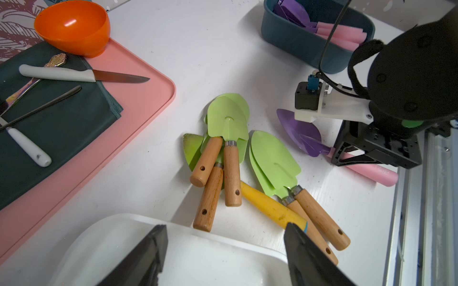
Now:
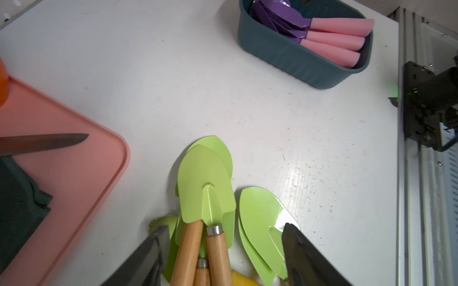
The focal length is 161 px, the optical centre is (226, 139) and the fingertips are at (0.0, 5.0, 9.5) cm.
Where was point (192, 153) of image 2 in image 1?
[219, 99]
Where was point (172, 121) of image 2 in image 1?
[207, 80]
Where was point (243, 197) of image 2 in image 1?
[255, 135]
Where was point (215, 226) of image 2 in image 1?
[231, 140]
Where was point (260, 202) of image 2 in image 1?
[268, 141]
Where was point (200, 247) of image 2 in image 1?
[218, 154]
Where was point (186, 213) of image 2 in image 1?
[211, 131]
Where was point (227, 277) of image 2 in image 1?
[237, 172]
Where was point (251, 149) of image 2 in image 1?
[265, 107]
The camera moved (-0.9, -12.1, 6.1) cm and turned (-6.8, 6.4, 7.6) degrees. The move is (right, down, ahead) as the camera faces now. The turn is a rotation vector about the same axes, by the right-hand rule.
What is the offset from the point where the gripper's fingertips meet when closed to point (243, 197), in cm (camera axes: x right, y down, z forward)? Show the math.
In image 1: (255, 135)
Lens distortion: small
With the camera's turn undone = (255, 135) rotated by (6.8, -6.4, -7.6) degrees = (235, 113)
Disparity in y = 113 − 197 = -84 px
Pixels from centre = 113 − 139 = -26 px
Depth = (focal length × move down − pixels from centre × move ahead) ÷ disparity = (161 × (-12.1) − (-26) × 6.1) ÷ (-84) = (-1948.1 − (-158.6)) ÷ (-84) = -1789.5 ÷ (-84) = 21.3 cm
Right of the camera ≈ 2.4 cm
Down from the camera ≈ 7.2 cm
Offset = (right, down, depth) − fingertips = (2.4, 7.2, 21.3) − (0.0, 5.0, 9.5) = (2.4, 2.2, 11.8) cm
Would the fingertips close on that exact spot? no
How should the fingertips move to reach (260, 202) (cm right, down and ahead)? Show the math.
In image 1: (268, 141)
Lens distortion: small
With the camera's turn undone = (268, 141) rotated by (6.8, -6.4, -7.6) degrees = (248, 118)
Disparity in y = 118 − 202 = -84 px
Pixels from centre = 118 − 139 = -21 px
Depth = (focal length × move down − pixels from centre × move ahead) ÷ disparity = (161 × (-12.1) − (-21) × 6.1) ÷ (-84) = (-1948.1 − (-128.1)) ÷ (-84) = -1820 ÷ (-84) = 21.7 cm
Right of the camera ≈ 4.6 cm
Down from the camera ≈ 7.9 cm
Offset = (right, down, depth) − fingertips = (4.6, 7.9, 21.7) − (0.0, 5.0, 9.5) = (4.6, 2.9, 12.2) cm
Would the fingertips close on that exact spot? no
